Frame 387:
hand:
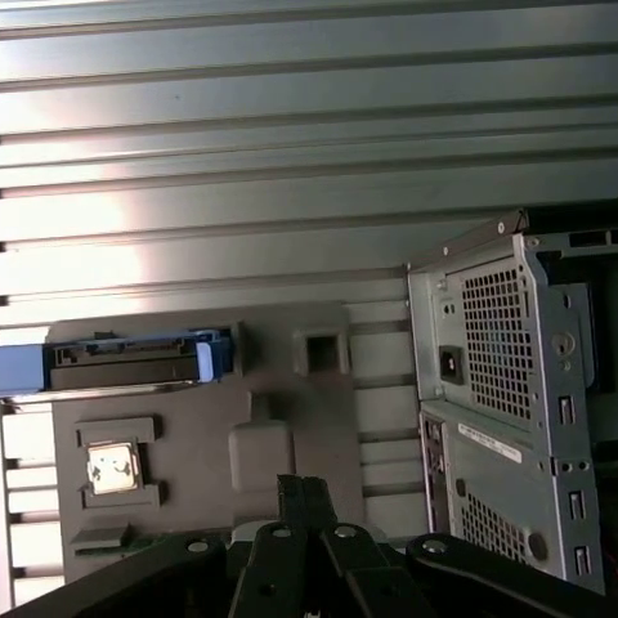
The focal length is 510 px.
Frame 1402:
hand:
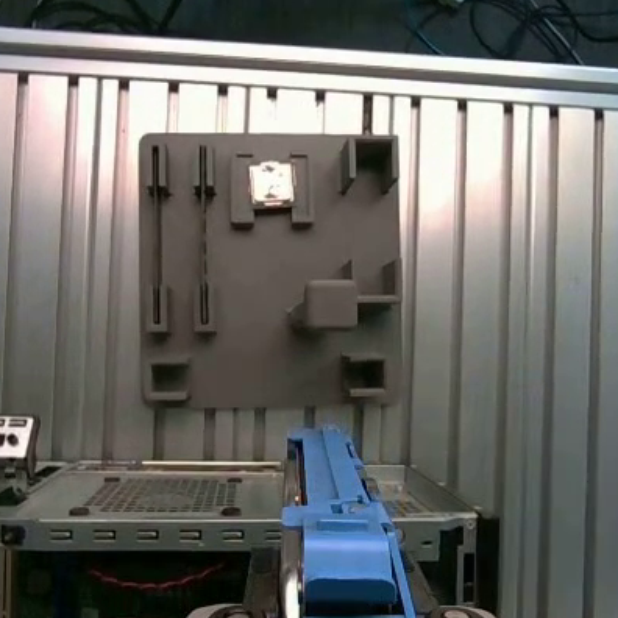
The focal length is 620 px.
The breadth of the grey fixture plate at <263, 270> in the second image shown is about 201 millimetres.
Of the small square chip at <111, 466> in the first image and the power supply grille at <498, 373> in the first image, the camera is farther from the small square chip.
